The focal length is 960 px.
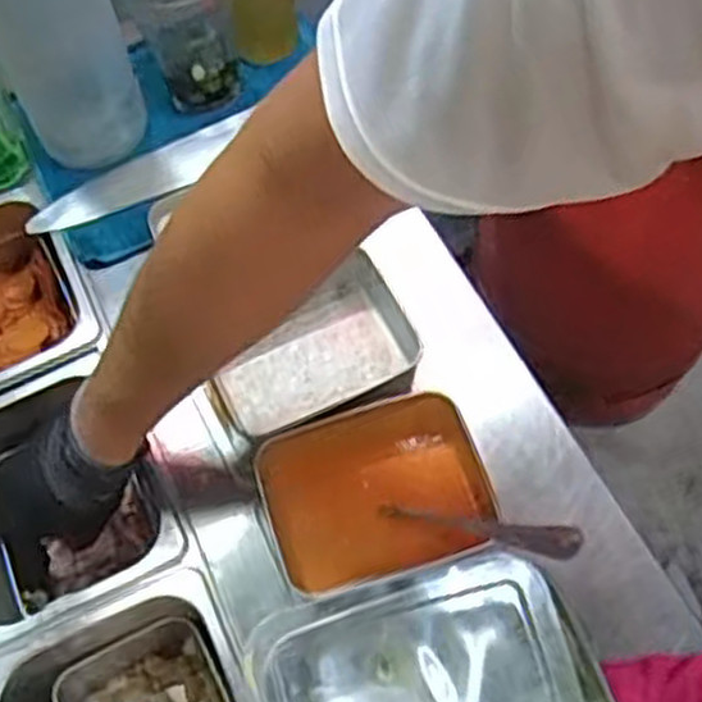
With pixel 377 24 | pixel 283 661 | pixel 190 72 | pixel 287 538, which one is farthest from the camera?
pixel 190 72

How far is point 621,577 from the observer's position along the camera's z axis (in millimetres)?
622

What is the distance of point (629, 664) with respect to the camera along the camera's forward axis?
1.883 ft

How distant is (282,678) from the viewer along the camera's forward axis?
1.732ft

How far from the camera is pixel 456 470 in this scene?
63.5 cm

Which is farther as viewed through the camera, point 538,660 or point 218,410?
point 218,410

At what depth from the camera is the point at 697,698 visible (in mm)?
559

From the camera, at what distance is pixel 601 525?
0.638 metres

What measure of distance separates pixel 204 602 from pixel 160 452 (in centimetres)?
10.9

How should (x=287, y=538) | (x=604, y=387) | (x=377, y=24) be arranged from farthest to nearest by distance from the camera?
(x=604, y=387)
(x=287, y=538)
(x=377, y=24)

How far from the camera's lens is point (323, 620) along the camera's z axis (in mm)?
559

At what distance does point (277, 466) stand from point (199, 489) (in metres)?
0.095

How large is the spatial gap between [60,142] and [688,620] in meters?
0.562

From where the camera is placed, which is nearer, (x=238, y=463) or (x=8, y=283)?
(x=238, y=463)

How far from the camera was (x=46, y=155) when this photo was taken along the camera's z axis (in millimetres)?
776

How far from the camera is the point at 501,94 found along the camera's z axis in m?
0.319

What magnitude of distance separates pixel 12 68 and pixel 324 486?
1.310ft

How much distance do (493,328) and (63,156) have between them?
0.371m

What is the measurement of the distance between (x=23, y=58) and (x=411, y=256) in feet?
1.102

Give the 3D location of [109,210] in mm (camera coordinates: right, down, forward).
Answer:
(-195, -113, 755)

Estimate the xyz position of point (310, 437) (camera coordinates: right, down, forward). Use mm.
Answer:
(-26, 55, 611)

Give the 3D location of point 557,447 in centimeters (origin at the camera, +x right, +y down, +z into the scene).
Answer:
(13.7, 6.4, 65.6)

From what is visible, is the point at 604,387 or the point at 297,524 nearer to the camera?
the point at 297,524
